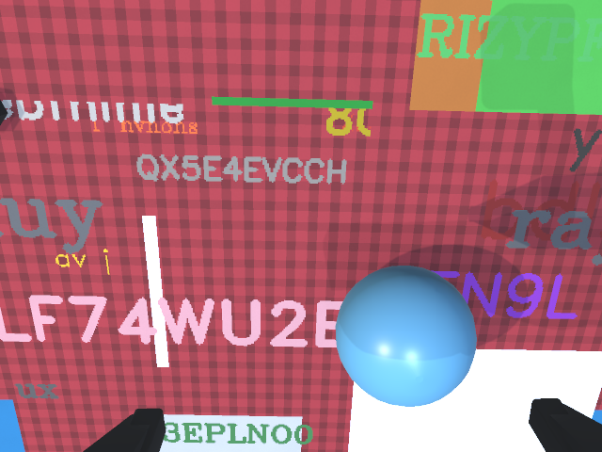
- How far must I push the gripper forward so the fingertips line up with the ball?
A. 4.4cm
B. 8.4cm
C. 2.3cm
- B.
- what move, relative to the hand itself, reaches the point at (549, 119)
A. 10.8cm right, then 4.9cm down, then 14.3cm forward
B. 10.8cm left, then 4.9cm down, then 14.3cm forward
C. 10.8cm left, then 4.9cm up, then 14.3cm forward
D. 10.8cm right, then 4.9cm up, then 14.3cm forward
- D.
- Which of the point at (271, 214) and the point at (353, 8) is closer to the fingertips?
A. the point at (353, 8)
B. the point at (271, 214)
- B.
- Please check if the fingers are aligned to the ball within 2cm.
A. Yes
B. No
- B.
